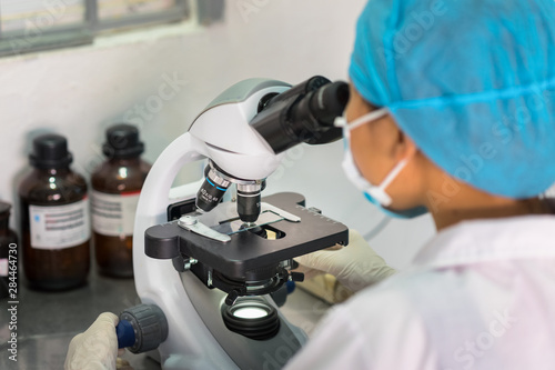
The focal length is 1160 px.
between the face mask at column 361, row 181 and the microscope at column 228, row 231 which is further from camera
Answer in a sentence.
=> The microscope is further away.
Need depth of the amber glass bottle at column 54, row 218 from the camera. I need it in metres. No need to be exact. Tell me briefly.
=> About 1.3 meters from the camera.
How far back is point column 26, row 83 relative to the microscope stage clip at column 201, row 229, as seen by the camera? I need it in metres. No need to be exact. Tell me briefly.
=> Around 0.2 meters, I think.
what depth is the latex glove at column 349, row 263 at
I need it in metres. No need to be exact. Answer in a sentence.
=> It's 1.3 meters away.
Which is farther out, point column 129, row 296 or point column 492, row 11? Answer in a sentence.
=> Point column 129, row 296 lies farther out.
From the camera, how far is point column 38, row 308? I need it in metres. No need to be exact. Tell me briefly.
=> 1.4 meters from the camera.
